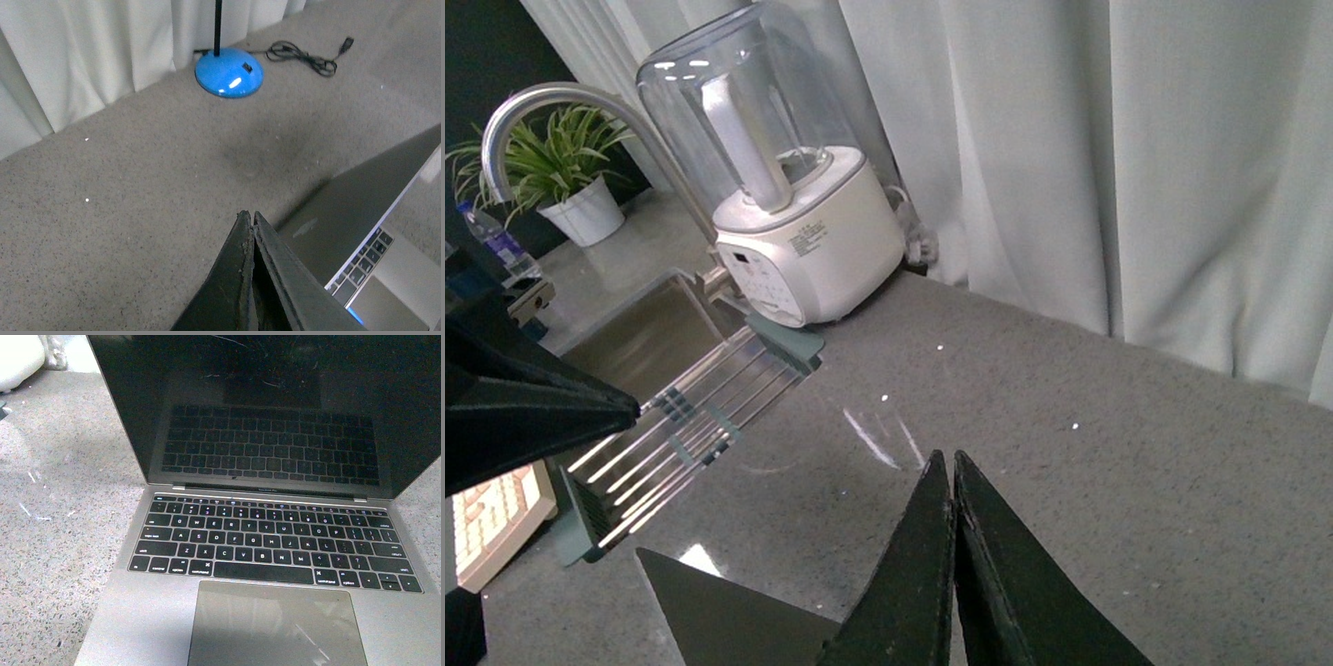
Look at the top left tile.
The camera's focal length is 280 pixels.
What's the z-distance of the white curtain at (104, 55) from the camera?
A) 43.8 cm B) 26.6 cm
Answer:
A) 43.8 cm
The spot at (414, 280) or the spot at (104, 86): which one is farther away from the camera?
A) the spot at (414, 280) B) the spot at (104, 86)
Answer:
B) the spot at (104, 86)
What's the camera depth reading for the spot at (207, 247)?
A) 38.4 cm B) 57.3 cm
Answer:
A) 38.4 cm
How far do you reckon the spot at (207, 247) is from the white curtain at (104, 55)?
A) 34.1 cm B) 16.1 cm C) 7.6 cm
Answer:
A) 34.1 cm
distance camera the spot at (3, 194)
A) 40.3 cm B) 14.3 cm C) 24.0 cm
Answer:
A) 40.3 cm
